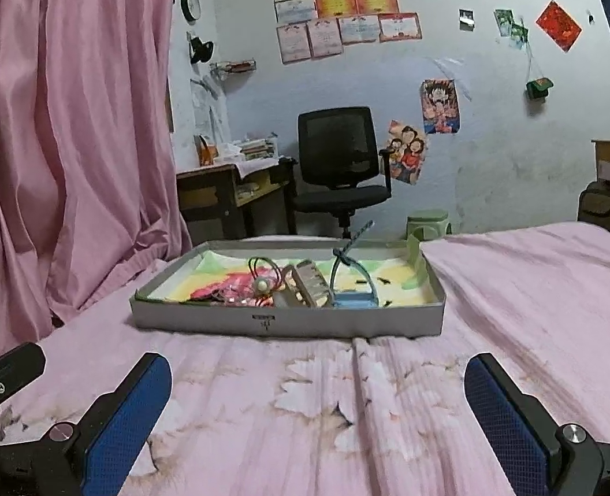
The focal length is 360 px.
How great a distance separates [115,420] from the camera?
72 mm

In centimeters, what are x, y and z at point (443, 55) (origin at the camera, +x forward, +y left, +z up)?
(195.2, -89.8, 126.3)

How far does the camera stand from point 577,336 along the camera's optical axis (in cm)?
25.2

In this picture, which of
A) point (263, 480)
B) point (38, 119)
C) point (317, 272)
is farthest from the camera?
point (38, 119)

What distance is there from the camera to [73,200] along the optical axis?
2.079ft

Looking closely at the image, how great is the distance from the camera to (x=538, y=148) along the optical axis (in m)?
1.99

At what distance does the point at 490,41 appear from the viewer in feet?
6.11

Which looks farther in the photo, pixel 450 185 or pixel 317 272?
pixel 450 185

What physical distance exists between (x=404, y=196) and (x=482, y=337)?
6.651ft

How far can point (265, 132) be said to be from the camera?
7.345ft

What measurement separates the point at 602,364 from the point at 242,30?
8.356ft

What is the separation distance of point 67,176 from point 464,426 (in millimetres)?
768

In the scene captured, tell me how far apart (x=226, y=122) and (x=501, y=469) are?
2.35 m

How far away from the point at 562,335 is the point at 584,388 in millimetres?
92

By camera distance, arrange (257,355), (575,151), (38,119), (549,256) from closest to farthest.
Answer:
(257,355), (549,256), (38,119), (575,151)

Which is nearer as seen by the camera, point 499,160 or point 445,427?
point 445,427

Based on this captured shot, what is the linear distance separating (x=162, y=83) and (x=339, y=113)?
1132 mm

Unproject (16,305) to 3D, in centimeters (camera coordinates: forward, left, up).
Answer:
(45.7, 49.9, -9.5)

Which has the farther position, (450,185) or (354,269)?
(450,185)

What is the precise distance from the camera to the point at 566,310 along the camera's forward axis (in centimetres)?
30.6

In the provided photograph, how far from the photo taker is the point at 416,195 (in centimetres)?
221.7

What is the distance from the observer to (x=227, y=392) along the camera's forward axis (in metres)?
0.25

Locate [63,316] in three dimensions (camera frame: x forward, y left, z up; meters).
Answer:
(0.627, 0.522, -0.144)
